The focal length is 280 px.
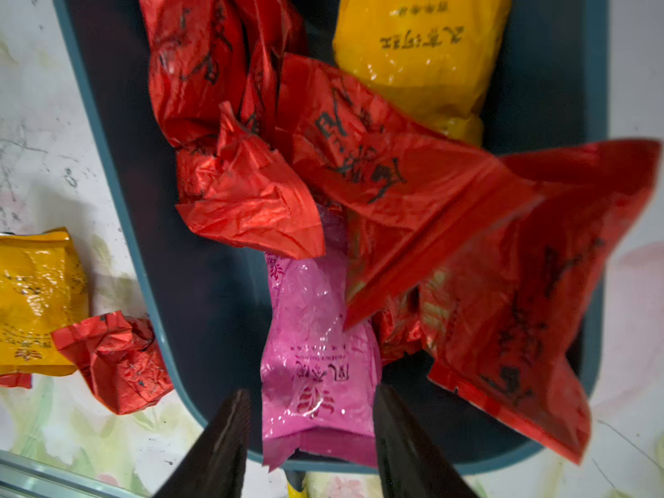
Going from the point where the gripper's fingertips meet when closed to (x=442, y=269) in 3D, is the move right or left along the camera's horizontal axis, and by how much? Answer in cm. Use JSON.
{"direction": "right", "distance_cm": 4.8}

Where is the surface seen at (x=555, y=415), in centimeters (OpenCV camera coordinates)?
(6.2, 4.3, 8.4)

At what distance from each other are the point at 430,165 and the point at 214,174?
84mm

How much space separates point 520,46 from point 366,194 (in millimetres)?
73

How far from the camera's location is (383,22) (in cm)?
9.9

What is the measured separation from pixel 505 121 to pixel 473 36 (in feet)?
0.112

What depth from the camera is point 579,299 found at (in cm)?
7.4

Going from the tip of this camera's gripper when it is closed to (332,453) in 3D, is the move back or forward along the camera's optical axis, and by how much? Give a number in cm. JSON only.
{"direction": "forward", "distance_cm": 2.2}

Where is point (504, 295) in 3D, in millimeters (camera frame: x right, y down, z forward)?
(53, 13, 93)

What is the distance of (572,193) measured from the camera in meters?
0.078

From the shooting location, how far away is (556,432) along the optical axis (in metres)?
0.089

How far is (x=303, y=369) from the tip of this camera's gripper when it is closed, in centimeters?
3.2

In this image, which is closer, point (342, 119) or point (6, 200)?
point (342, 119)

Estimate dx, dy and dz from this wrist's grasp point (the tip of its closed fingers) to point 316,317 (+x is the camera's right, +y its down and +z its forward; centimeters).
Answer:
(0.0, -2.0, 3.0)

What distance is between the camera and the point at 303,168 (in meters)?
0.103

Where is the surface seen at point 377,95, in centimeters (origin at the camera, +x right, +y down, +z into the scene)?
(1.6, -5.2, 10.2)

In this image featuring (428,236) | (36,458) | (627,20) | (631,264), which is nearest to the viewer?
(428,236)

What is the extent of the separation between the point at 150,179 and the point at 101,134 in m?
0.023

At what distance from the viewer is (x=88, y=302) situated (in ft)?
0.669

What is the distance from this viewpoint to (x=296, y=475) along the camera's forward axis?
7.85 inches

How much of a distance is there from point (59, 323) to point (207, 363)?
0.435 ft

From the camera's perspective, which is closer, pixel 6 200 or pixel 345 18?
pixel 345 18

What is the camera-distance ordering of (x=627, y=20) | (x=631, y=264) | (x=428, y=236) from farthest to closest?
(x=631, y=264) > (x=627, y=20) > (x=428, y=236)

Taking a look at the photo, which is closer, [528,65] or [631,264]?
[528,65]

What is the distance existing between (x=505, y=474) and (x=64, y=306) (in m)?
0.312

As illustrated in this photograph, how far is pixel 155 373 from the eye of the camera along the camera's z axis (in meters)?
0.180

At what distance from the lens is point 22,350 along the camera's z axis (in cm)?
17.8
